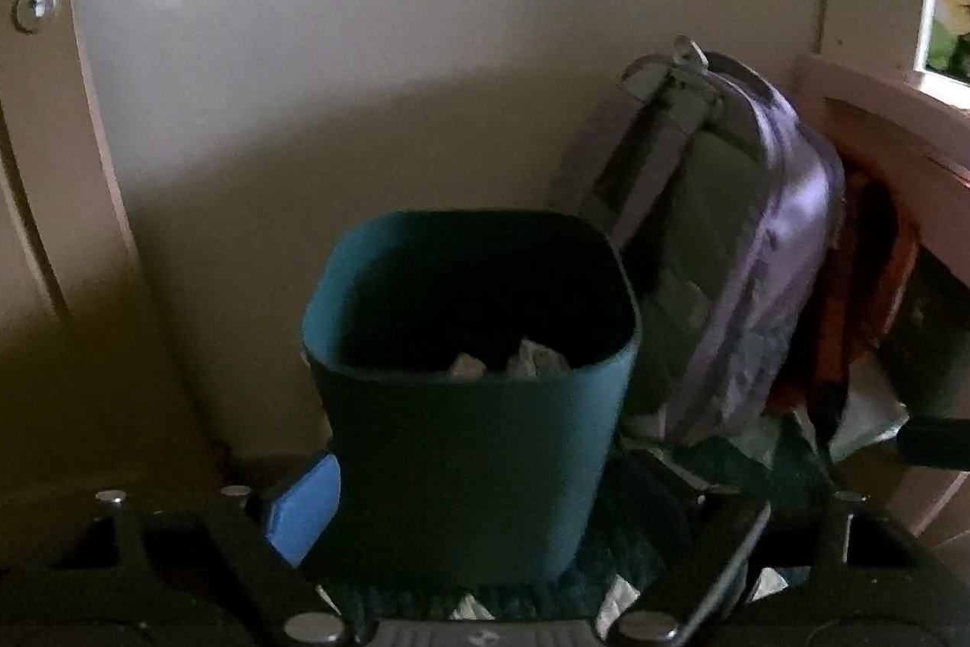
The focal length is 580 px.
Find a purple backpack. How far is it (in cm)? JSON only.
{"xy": [730, 242], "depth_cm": 47.8}
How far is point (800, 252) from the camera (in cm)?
50.5
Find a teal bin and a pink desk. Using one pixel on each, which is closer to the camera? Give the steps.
Teal bin: pixel (473, 425), depth ~ 34.3 cm
Pink desk: pixel (945, 173), depth ~ 46.1 cm
Comparison: 34.3 < 46.1
Closer to the camera: teal bin
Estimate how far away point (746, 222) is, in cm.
46.4
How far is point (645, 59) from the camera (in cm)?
58.9
